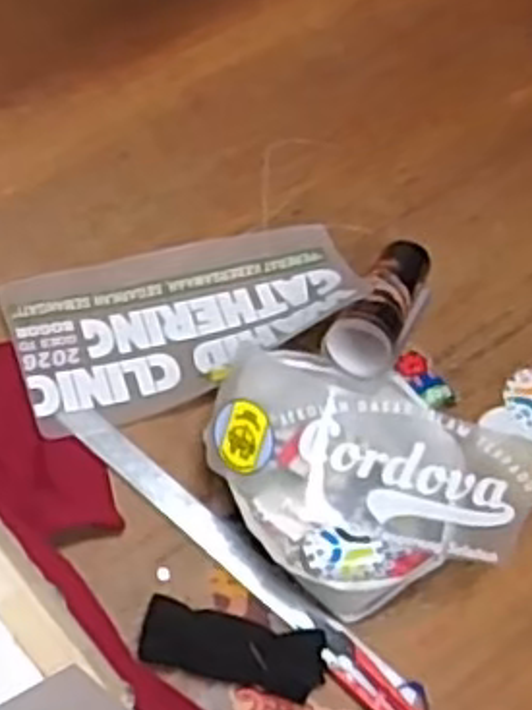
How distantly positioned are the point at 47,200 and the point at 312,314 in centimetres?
24.7

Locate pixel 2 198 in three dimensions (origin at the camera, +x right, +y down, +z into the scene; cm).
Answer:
(-22.3, -13.2, 91.9)

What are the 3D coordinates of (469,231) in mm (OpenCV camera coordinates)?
(172, -104, 976)

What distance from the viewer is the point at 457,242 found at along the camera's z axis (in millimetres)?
964

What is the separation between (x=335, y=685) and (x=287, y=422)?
196mm

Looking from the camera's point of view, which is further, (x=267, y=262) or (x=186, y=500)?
(x=267, y=262)

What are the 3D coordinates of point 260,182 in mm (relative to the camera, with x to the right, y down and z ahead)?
(-7, -145, 952)

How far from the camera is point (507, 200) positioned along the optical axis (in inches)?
39.40

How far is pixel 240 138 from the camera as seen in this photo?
0.975 metres

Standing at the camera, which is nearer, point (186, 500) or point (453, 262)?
point (186, 500)

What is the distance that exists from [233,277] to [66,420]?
191mm

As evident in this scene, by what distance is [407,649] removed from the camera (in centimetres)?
78.6

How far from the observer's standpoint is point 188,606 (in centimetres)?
77.3

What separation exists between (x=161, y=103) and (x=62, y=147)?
0.098 m

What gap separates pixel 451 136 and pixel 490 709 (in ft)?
1.651

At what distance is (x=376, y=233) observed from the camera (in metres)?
0.949

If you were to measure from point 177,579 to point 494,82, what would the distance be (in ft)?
1.845

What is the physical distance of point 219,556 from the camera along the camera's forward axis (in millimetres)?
797

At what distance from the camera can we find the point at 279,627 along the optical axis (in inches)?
30.82

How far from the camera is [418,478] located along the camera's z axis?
2.661ft
